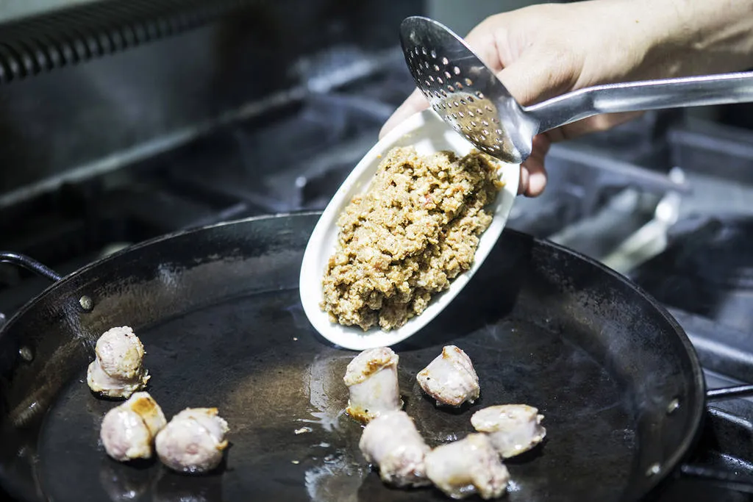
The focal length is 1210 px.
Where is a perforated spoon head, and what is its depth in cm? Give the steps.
Position in the image: (466, 91)
Edge pixels: (403, 22), (526, 157)
Size in the image = sqrt((526 - 403)**2 + (157 - 22)**2) = 183 px
Actual size ~ 11.0 cm
Depth = focal length * actual size / size in the image = 1210 * 11.0 / 183 = 72.7 cm
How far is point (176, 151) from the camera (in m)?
1.106
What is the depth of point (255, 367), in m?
0.759
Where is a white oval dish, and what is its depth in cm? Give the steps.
Position in the image: (357, 183)
Edge pixels: (321, 334), (462, 137)
Size in the image = sqrt((462 - 321)**2 + (334 - 137)**2) = 242 px
Actual size ~ 15.6 cm
Depth = focal length * actual size / size in the image = 1210 * 15.6 / 242 = 78.0 cm
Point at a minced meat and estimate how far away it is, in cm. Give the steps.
Position in the image: (408, 236)
Edge pixels: (336, 321), (477, 153)
Size in the image = sqrt((477 - 336)**2 + (321 - 153)**2) = 219 px
Actual size ~ 13.9 cm
Depth = focal length * actual size / size in the image = 1210 * 13.9 / 219 = 76.8 cm
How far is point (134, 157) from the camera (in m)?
1.090
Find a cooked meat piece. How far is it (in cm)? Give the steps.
Position in the image: (509, 428)
Edge pixels: (470, 419), (545, 434)
Size in the image = sqrt((545 - 470)**2 + (434 - 419)**2) = 76 px
Actual size ~ 4.3 cm
Depth = focal length * actual size / size in the image = 1210 * 4.3 / 76 = 68.5 cm
